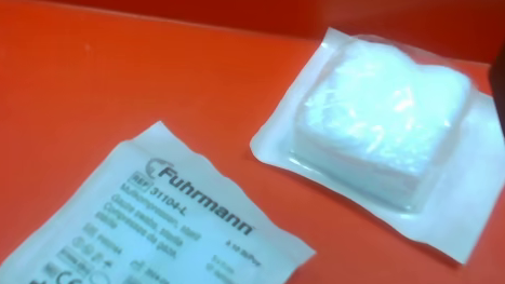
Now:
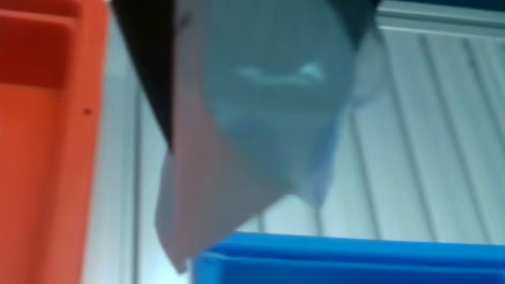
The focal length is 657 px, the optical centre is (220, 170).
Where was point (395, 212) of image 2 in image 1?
out of view
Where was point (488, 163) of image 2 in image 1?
out of view
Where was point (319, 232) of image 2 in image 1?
out of view
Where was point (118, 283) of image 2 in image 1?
out of view
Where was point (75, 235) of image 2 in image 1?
out of view
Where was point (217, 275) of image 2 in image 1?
out of view
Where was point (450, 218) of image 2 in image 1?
out of view
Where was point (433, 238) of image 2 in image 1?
out of view
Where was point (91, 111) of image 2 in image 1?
out of view
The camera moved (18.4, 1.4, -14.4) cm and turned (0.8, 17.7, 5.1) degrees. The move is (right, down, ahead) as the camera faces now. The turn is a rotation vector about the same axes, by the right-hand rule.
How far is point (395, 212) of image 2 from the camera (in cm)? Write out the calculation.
In image 1: out of view, so can't triangulate
Depth ≈ 45.2 cm
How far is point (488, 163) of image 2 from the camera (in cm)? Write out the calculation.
In image 1: out of view, so can't triangulate
Depth ≈ 49.5 cm
